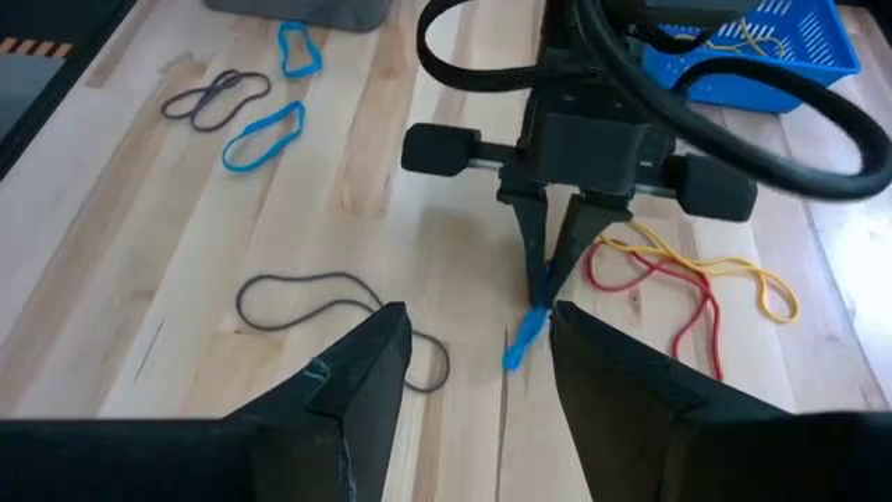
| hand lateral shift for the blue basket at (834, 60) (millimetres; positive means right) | 293 |
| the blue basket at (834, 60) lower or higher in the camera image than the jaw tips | higher |
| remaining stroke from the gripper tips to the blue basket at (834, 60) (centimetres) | 28.4 |
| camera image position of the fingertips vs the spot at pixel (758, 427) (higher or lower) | higher |
